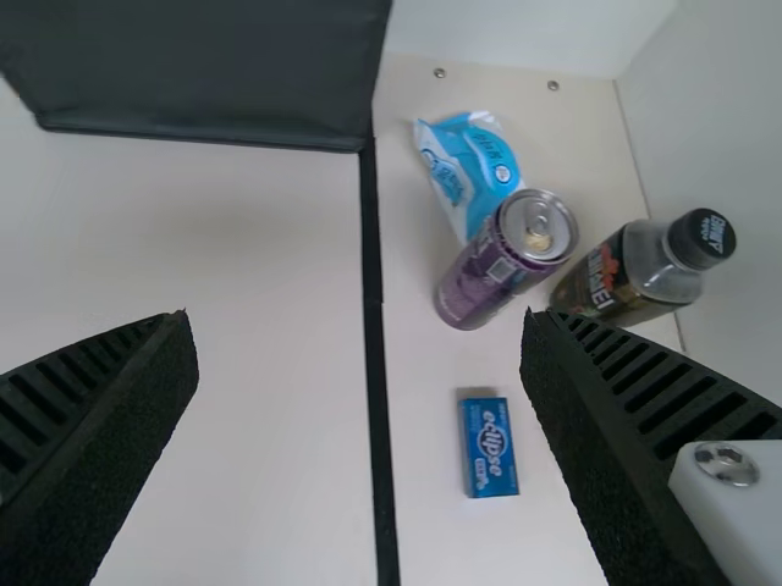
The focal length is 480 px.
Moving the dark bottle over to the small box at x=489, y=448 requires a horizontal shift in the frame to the left.
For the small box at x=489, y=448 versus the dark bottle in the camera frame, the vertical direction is down.
